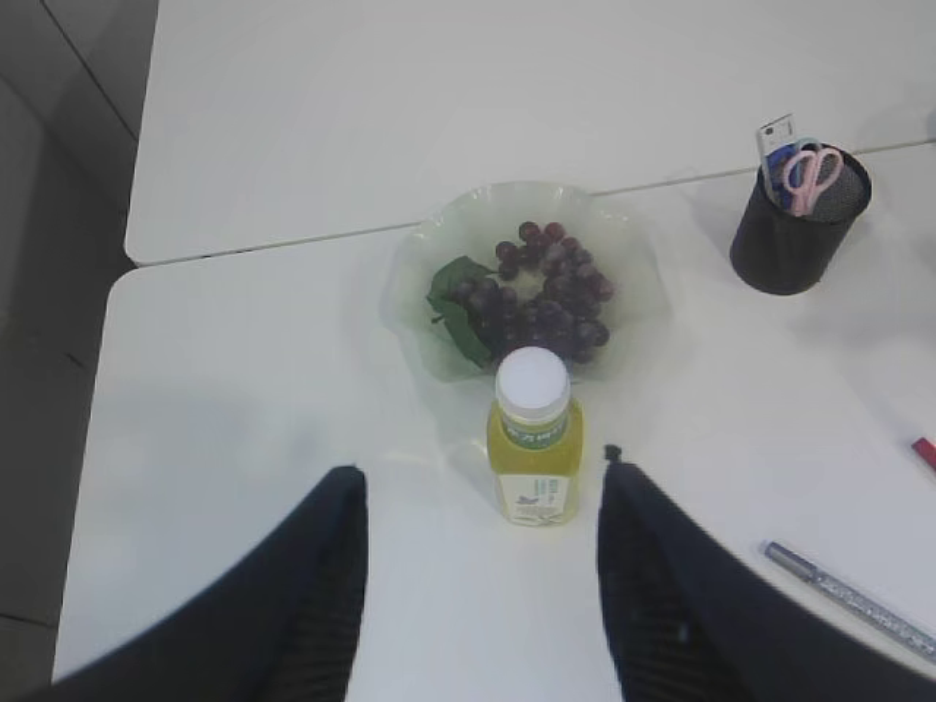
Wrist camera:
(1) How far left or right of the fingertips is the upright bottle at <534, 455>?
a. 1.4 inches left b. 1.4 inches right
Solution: b
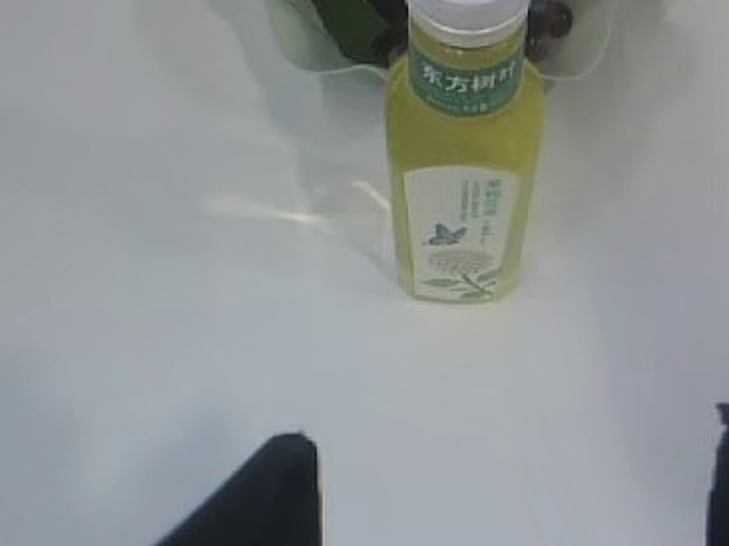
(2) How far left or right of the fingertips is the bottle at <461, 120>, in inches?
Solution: 0.7 inches left
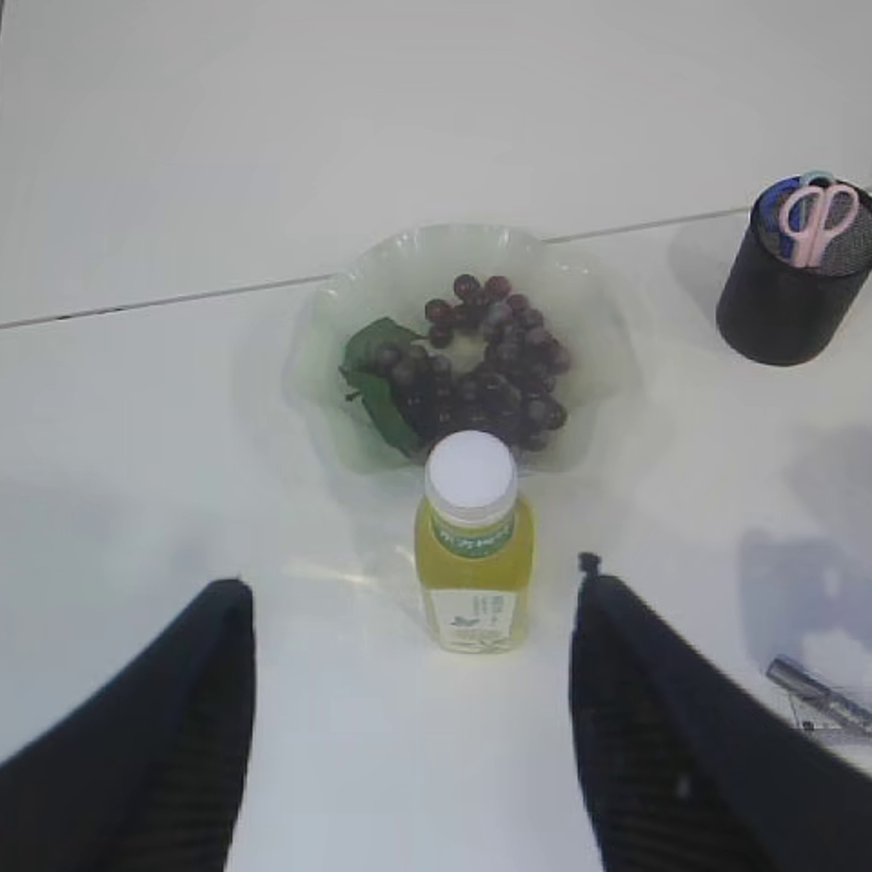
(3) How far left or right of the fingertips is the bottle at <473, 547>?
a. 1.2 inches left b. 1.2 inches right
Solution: b
